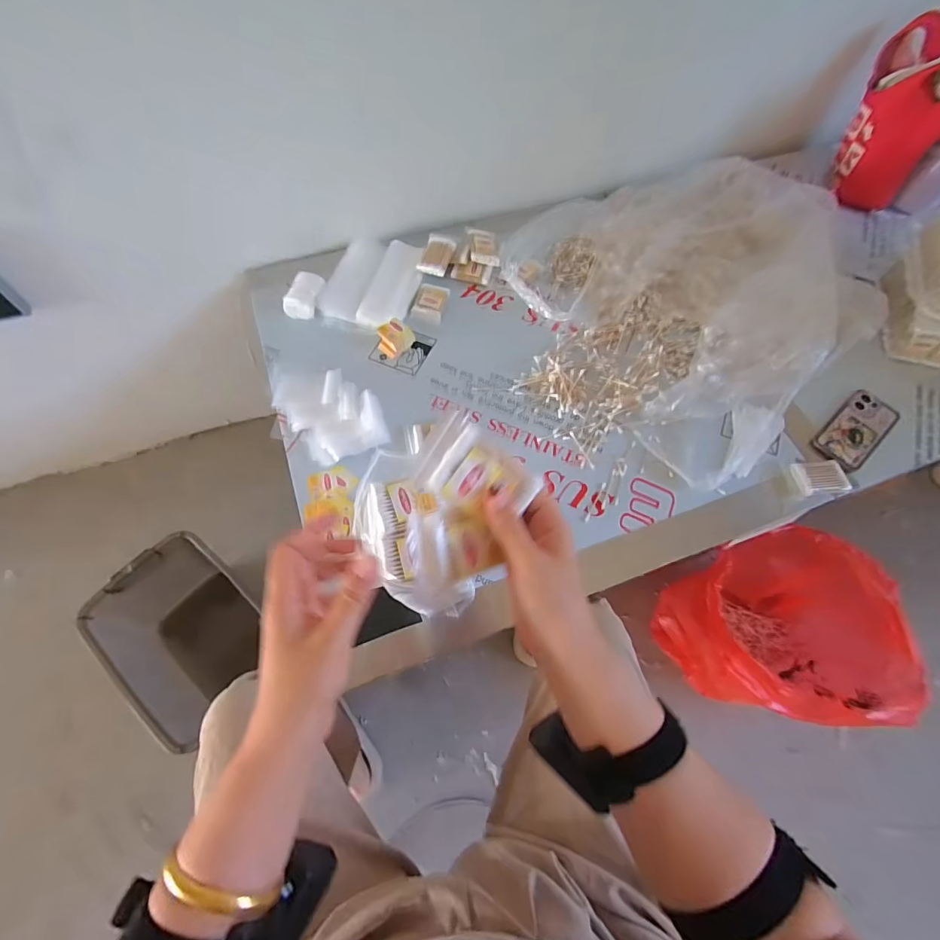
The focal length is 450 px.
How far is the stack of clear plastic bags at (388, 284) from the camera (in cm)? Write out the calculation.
Endpoints: (411, 245), (372, 328)
Physical span ≈ 17.1 cm
Apparent span = √((411 - 372)² + (328 - 245)²) = 92 px
Distance = focal length · physical span / apparent span = 450 · 17.1 / 92 = 83.6 cm
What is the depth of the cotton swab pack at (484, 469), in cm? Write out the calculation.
Endpoints: (456, 465), (530, 503)
Physical span ≈ 6.2 cm
Apparent span = √((530 - 456)² + (503 - 465)²) = 83 px
Distance = focal length · physical span / apparent span = 450 · 6.2 / 83 = 33.6 cm
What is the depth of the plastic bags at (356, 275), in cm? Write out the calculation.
Endpoints: (368, 238), (333, 318)
Physical span ≈ 16.5 cm
Apparent span = √((368 - 333)² + (318 - 238)²) = 87 px
Distance = focal length · physical span / apparent span = 450 · 16.5 / 87 = 85.3 cm
